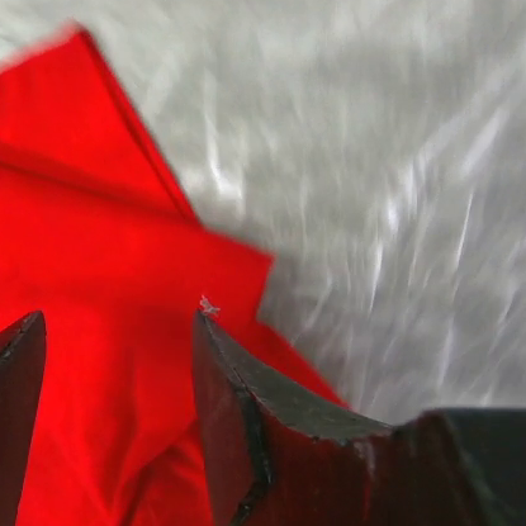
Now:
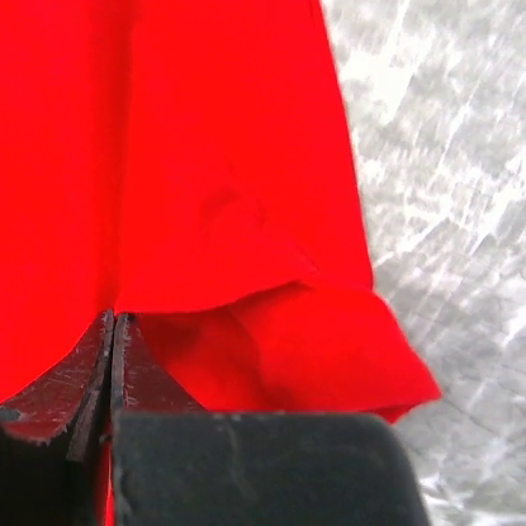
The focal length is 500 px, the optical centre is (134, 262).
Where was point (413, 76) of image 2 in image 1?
[245, 171]
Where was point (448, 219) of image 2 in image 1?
[335, 288]
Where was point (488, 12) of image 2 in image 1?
[285, 91]
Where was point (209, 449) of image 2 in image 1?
on the gripper
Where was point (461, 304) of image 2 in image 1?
[383, 360]
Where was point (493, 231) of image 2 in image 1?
[381, 284]
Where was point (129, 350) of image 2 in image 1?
on the gripper
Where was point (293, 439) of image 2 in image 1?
on the gripper
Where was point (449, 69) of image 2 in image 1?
[274, 153]
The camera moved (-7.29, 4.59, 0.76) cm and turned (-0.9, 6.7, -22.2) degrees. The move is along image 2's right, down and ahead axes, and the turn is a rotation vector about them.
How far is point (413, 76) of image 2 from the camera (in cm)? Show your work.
Same point in image 1: (245, 171)
Lens distortion: small
With the camera's turn undone = (245, 171) rotated by (0.9, -6.7, 22.2) degrees = (213, 202)
Parallax in x = 213 - 413 = -200 px
Pixels from centre = 213 - 134 = 79 px
Depth = (focal length * move right - pixels from centre * move ahead) / parallax = (500 * (-7.29) - 79 * 0.76) / (-200) = (-3645 - 60.04) / (-200) = -3705.04 / (-200) = 18.5 cm
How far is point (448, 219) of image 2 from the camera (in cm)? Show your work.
Same point in image 1: (335, 288)
Lens distortion: small
With the camera's turn undone = (335, 288) rotated by (0.9, -6.7, 22.2) degrees = (249, 340)
Parallax in x = 249 - 448 = -199 px
Pixels from centre = 249 - 134 = 115 px
Depth = (focal length * move right - pixels from centre * move ahead) / parallax = (500 * (-7.29) - 115 * 0.76) / (-199) = (-3645 - 87.4) / (-199) = -3732.4 / (-199) = 18.8 cm
